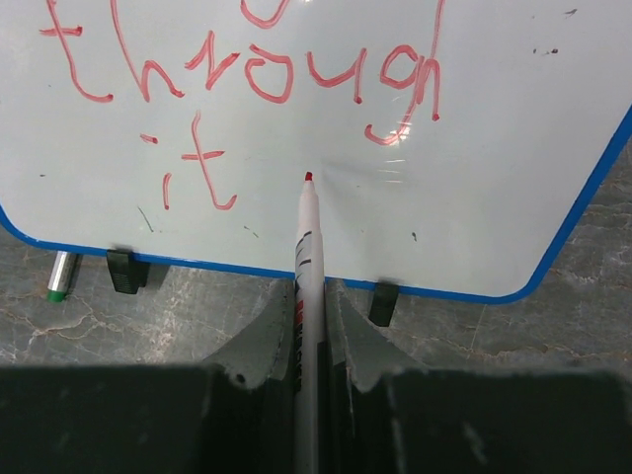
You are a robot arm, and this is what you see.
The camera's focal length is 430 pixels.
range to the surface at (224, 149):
0.19 m
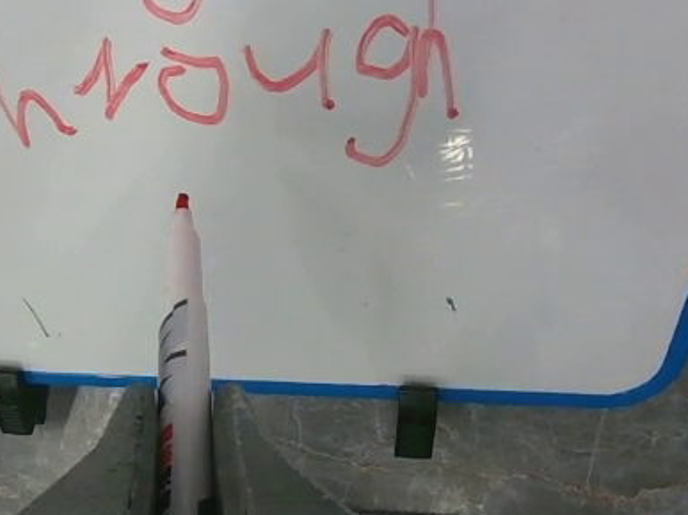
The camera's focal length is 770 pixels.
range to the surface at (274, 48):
0.20 m
